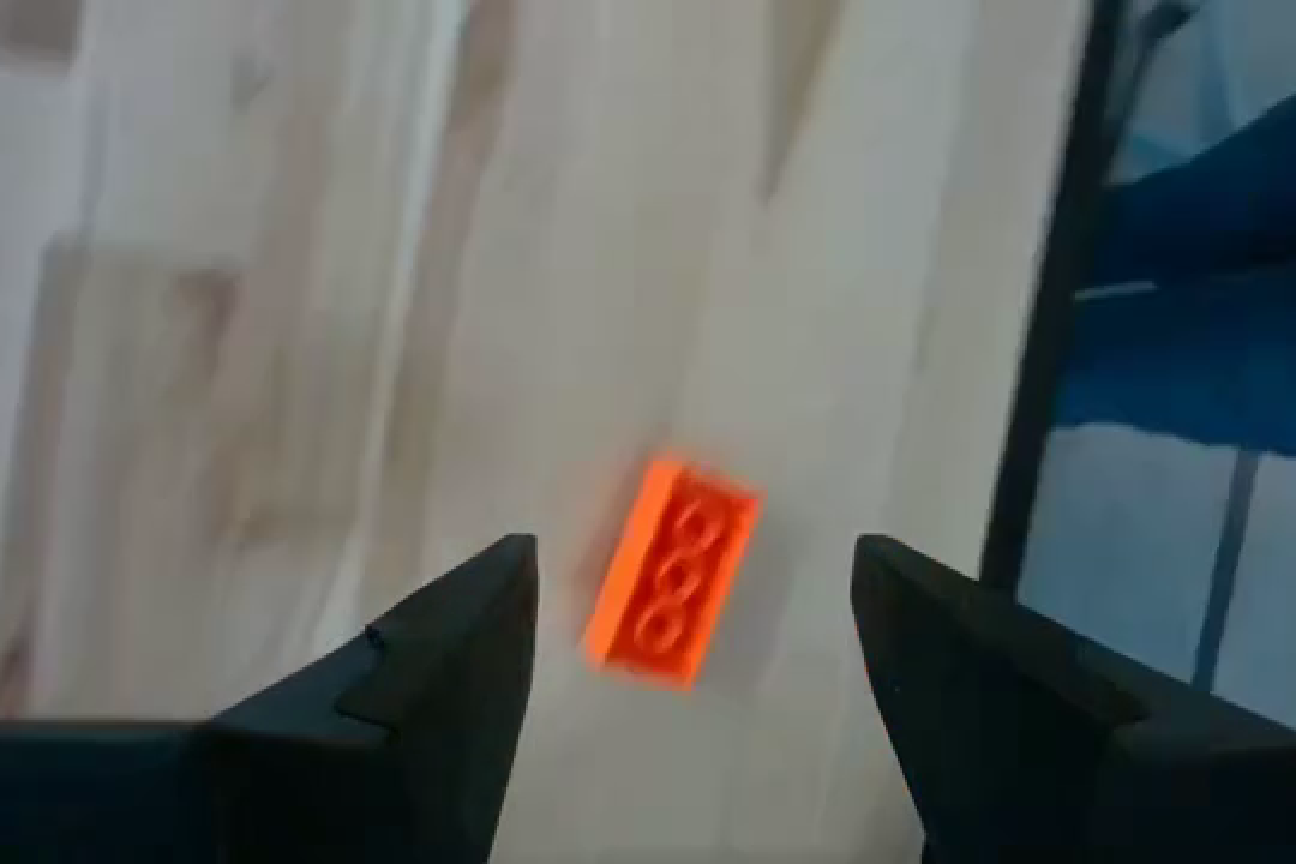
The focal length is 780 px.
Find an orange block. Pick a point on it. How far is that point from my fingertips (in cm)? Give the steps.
Where the fingertips would meet: at (710, 574), depth ≈ 11.0 cm
Orange block: at (694, 514), depth ≈ 24.1 cm
Ahead = object depth − fingertip depth = 24.1 − 11.0 = 13.1 cm
Right of the fingertips ≈ 0.7 cm
Down from the fingertips ≈ 0.4 cm
Distance = √(ahead² + right² + down²) = √(13.1² + 0.7² + 0.4²) = 13.1 cm
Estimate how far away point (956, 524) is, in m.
0.298
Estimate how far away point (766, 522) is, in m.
0.267
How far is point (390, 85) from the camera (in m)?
0.212
